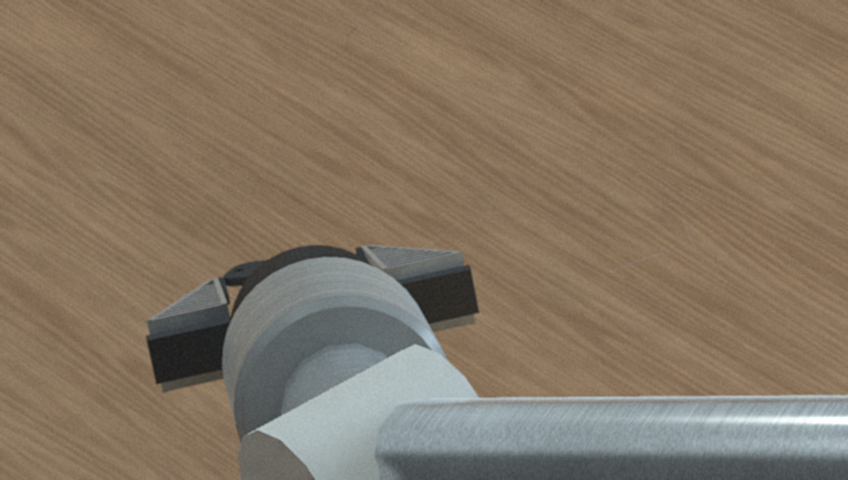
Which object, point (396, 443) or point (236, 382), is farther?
point (236, 382)

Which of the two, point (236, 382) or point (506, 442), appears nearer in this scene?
point (506, 442)

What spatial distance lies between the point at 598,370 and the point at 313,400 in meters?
0.717

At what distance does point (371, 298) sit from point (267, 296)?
4.6cm

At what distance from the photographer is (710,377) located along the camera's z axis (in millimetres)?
1556

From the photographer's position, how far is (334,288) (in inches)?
36.77

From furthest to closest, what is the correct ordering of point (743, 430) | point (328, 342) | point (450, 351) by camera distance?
point (450, 351)
point (328, 342)
point (743, 430)

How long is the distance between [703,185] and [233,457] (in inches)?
13.51

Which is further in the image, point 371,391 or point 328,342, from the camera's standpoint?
point 328,342

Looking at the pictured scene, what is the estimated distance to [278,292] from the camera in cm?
95.1

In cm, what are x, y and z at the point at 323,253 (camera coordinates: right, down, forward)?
(-3.5, 0.5, 100.8)

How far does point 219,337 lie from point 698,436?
0.302 meters

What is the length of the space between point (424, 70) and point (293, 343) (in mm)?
829

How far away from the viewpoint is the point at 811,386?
61.14 inches

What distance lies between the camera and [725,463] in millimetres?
755

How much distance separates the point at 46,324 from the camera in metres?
1.570

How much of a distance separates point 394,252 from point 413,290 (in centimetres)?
4.9

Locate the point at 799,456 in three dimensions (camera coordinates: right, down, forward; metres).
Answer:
(0.097, 0.056, 0.741)

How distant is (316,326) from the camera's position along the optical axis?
0.922 m

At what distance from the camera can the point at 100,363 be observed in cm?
154.9

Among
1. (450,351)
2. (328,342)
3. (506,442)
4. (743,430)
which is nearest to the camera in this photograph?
(743,430)

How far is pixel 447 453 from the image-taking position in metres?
0.816

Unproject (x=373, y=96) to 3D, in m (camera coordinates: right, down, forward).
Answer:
(-0.030, -0.086, 1.720)
